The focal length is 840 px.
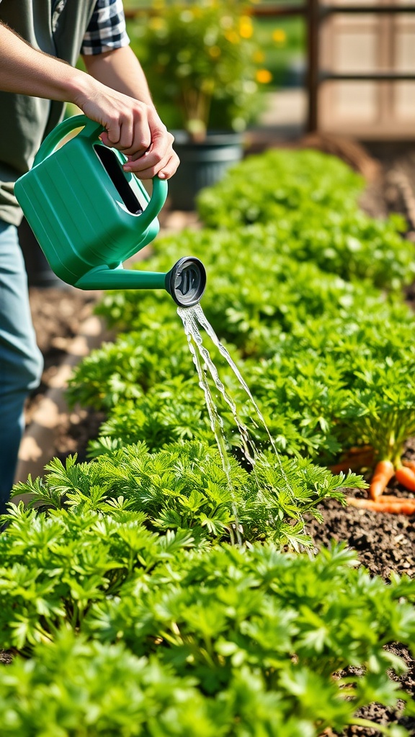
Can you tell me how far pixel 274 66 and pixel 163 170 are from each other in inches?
798

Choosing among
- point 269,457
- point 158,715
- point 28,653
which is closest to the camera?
point 158,715

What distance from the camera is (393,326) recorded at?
120 inches

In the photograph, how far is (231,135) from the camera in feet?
25.4

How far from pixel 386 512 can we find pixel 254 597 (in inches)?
49.1

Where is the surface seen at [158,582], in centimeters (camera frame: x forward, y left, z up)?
(169, 10, -43)

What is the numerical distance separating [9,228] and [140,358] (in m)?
0.71

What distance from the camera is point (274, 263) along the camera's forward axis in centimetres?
394

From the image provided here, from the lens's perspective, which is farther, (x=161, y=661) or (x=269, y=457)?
(x=269, y=457)

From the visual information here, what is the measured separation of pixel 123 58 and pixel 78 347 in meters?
1.96

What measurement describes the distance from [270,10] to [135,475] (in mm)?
8153

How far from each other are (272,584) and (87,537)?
1.34 feet

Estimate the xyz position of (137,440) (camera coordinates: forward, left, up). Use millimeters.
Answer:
(2477, 207, -213)

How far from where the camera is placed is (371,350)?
9.50 feet

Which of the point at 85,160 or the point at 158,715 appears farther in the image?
the point at 85,160

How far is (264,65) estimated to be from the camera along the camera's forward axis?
19.2 m

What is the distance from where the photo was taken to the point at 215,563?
169cm

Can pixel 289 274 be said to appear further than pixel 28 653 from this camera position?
Yes

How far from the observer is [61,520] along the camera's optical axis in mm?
1861

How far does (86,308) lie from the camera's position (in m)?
5.07

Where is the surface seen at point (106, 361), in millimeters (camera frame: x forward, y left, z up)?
(3014, 363, 25)

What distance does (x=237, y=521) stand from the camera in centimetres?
202

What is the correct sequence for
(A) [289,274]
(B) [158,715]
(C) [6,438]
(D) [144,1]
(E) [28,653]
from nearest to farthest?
1. (B) [158,715]
2. (E) [28,653]
3. (C) [6,438]
4. (A) [289,274]
5. (D) [144,1]
